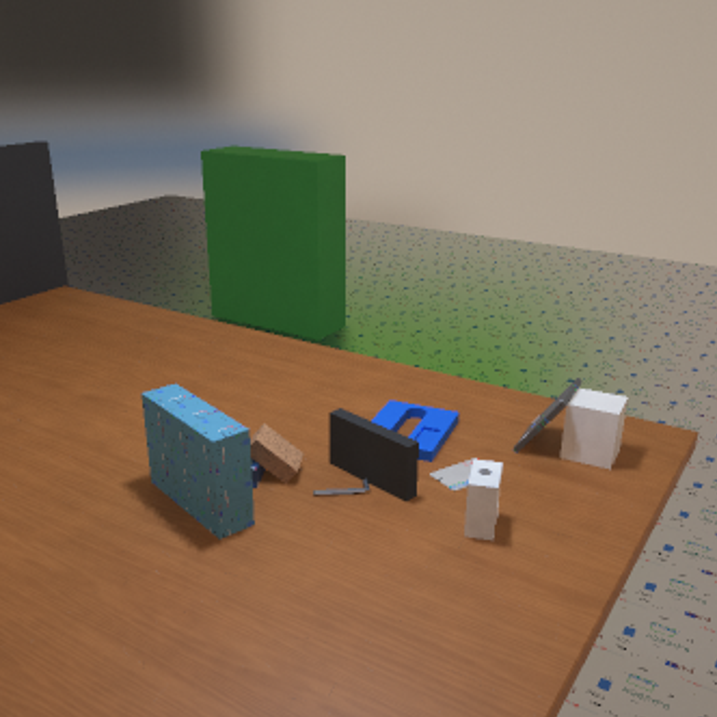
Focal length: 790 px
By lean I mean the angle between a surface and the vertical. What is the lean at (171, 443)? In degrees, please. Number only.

0

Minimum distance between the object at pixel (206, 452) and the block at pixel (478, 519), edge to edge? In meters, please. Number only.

0.255

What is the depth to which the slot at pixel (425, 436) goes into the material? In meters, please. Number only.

0.005

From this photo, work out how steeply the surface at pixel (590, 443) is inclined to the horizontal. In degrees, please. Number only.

90

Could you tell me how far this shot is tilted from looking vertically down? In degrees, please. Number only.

69

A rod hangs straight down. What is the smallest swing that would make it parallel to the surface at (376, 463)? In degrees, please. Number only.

0

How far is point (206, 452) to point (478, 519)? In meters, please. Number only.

0.329

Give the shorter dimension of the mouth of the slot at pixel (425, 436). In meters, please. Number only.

0.026

